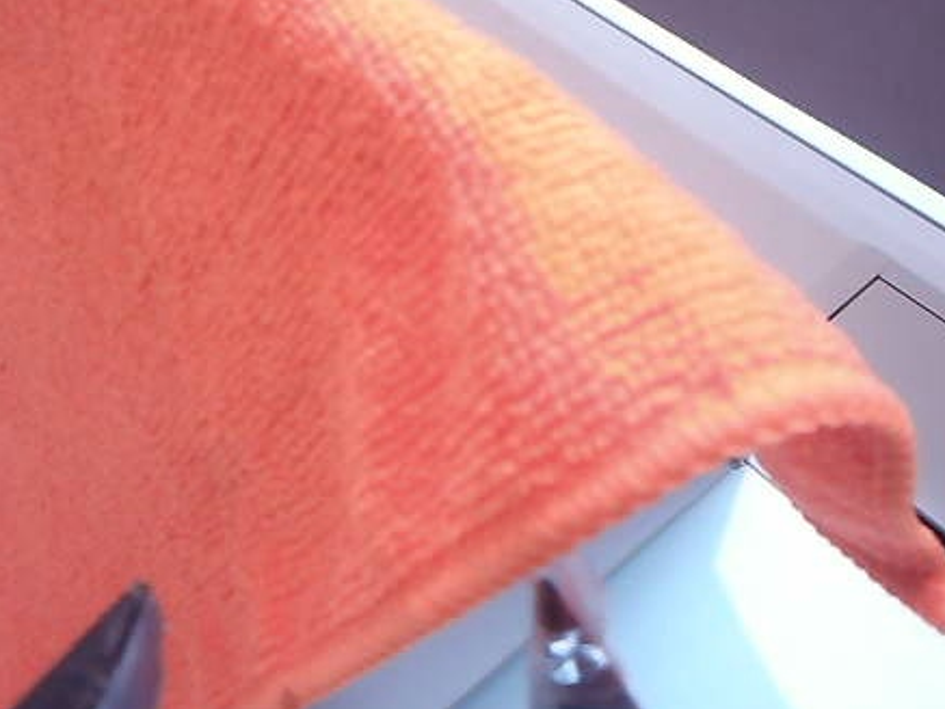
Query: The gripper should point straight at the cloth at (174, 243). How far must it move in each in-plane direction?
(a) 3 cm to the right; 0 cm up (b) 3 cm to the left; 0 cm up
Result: (b)
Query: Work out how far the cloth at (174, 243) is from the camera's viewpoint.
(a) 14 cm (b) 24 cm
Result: (a)
